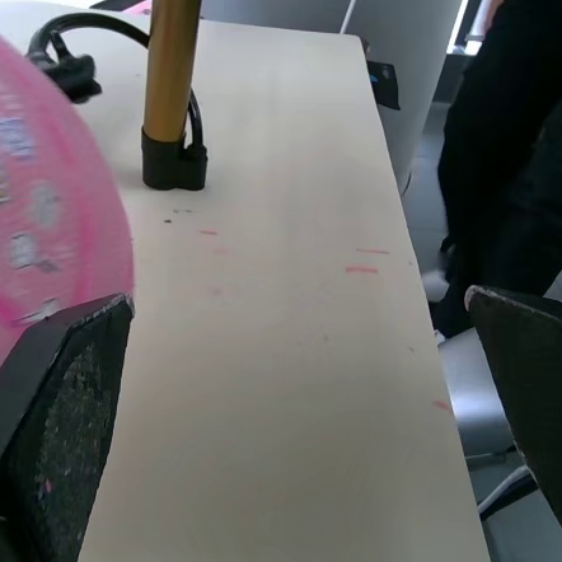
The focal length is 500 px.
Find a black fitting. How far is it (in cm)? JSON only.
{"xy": [171, 167], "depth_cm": 34.2}
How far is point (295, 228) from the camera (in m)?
0.34
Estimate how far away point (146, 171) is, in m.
0.35
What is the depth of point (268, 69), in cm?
57.2
